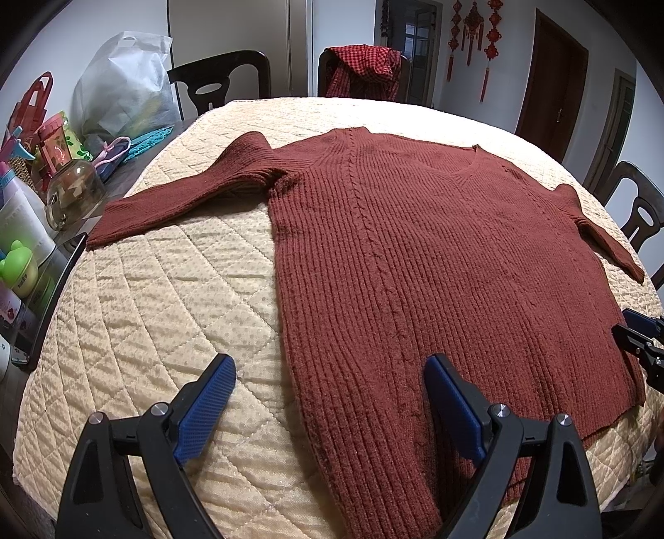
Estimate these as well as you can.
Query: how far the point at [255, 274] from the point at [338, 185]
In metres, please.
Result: 0.109 m
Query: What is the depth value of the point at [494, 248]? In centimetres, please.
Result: 16.4 cm
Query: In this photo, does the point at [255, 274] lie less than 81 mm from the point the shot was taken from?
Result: no
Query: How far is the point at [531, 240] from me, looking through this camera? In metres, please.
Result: 0.175 m
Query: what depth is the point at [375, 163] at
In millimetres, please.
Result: 242 mm
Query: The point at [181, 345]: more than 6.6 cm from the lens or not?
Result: yes
